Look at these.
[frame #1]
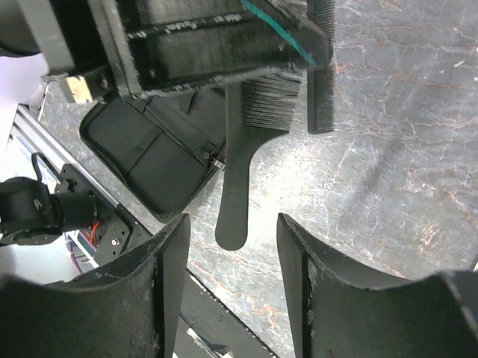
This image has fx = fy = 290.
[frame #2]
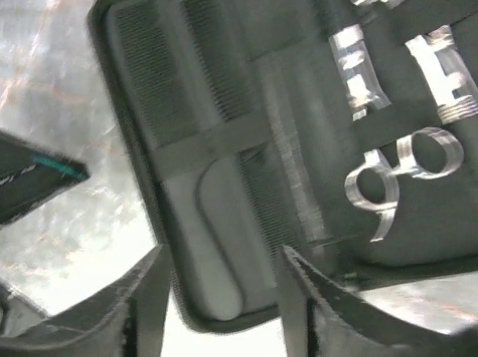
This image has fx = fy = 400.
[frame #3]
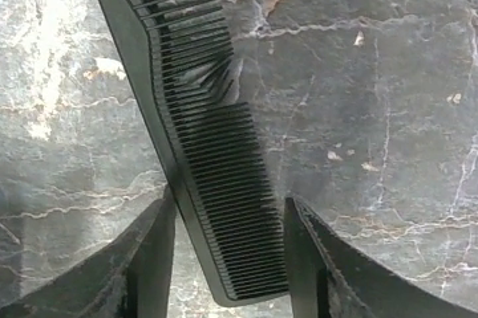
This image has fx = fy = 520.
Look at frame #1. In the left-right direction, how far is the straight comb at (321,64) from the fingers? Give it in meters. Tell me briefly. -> 0.038 metres right, approximately.
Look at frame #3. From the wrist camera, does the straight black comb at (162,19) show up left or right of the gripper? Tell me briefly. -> It's left for the straight black comb at (162,19).
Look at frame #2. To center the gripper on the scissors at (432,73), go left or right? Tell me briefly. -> Hmm, right.
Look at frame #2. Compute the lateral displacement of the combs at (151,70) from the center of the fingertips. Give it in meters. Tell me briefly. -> Maybe 0.048 metres left.
